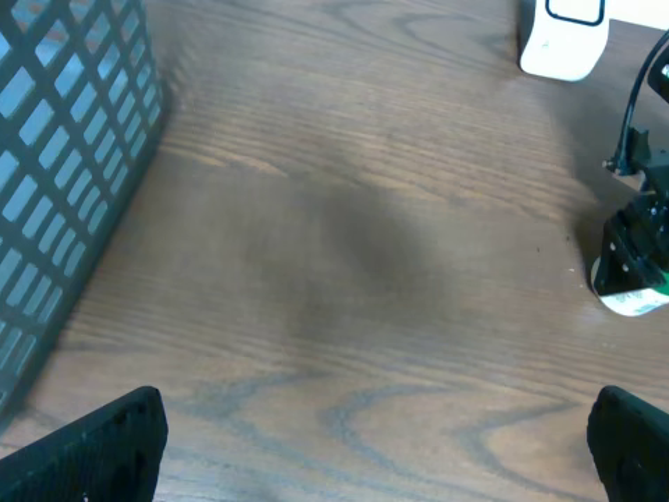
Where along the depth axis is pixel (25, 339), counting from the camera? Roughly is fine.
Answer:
32 cm
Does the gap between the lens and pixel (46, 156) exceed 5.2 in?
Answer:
yes
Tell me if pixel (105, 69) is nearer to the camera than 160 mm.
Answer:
no
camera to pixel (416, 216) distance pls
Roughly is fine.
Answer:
44 cm
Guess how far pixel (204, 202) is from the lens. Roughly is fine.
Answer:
43 cm
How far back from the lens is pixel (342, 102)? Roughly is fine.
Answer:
49 cm
